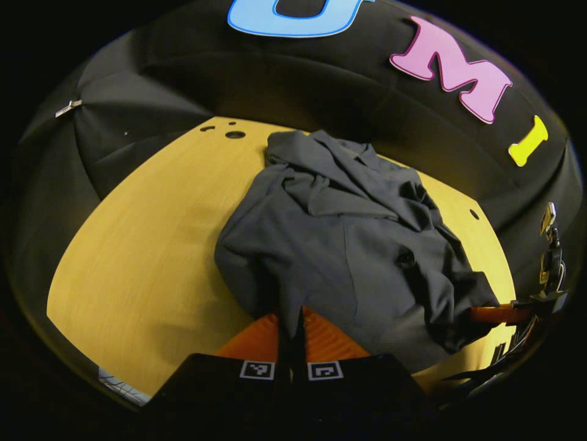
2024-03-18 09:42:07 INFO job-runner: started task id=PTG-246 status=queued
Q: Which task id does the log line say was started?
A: The task id is PTG-246.
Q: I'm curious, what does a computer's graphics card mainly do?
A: A graphics card mainly processes and produces the images shown on a computer's screen.
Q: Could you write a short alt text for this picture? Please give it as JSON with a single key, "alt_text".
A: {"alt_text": "Fisheye view of a gripper reaching toward a crumpled dark grey garment on a wooden table, with colourful letters on a black backdrop behind."}
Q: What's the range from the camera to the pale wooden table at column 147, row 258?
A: 0.207 meters
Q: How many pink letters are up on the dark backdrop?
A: There is one pink letter on the backdrop.
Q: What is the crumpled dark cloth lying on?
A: A light wooden table.
